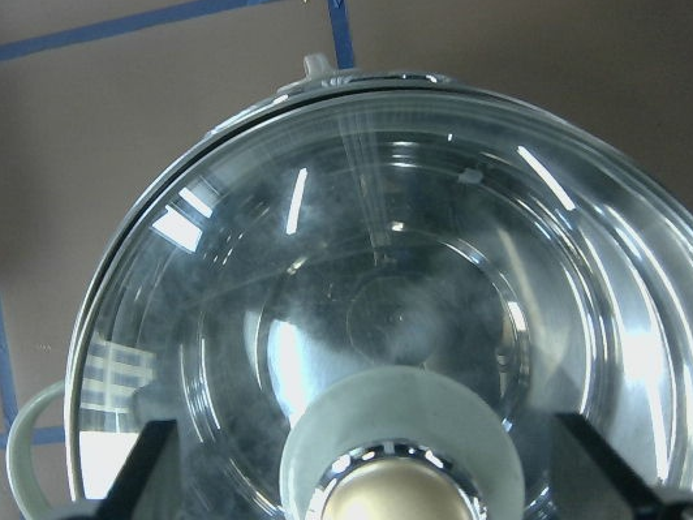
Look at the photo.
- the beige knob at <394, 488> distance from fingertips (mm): 22
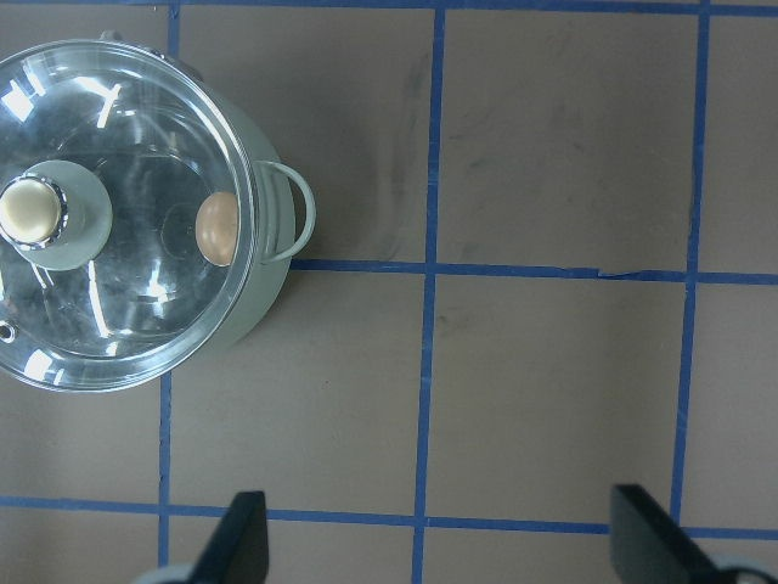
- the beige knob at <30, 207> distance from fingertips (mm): 288
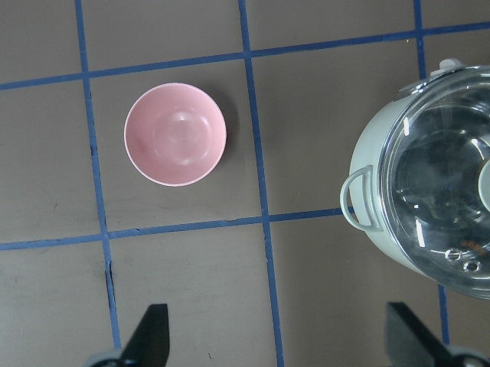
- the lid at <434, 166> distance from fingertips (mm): 375
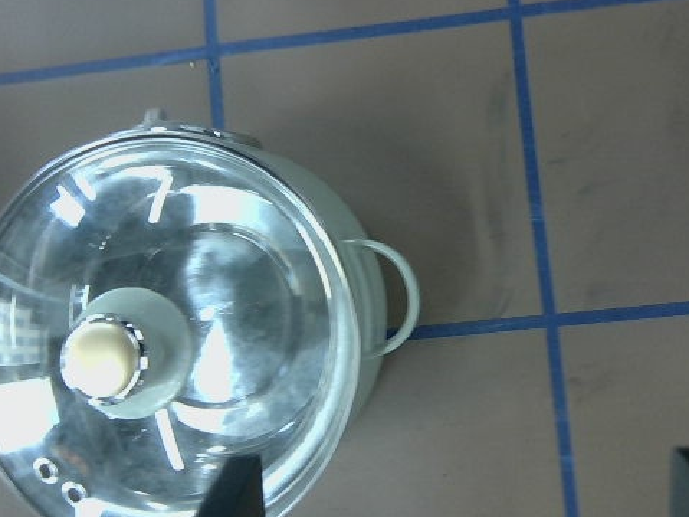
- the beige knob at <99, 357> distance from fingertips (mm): 228
